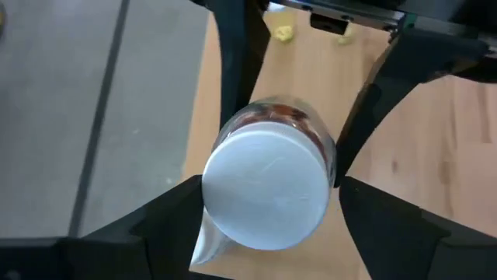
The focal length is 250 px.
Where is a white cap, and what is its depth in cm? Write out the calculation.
Location: (264, 194)
Edges: (203, 185), (329, 185)
Size in the image = 329 − 203 = 126 px
Actual size ≈ 4.7 cm
Distance = focal length × actual size ÷ size in the image = 250 × 4.7 ÷ 126 = 9.3 cm
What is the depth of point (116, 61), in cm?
159.8
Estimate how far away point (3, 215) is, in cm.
151.6
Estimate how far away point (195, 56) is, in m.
1.485
